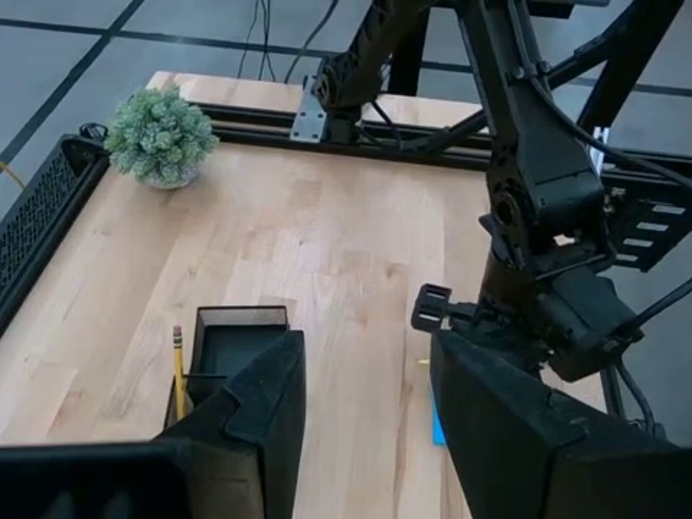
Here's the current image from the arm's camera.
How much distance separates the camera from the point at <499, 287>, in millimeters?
That's 419 millimeters.
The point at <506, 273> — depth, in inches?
About 16 inches.
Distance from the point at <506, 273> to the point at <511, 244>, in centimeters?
The distance is about 3 centimeters.
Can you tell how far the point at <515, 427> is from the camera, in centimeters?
It's roughly 7 centimeters from the lens.
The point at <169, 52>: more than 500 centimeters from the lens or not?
Nope.
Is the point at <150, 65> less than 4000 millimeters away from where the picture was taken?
Yep.
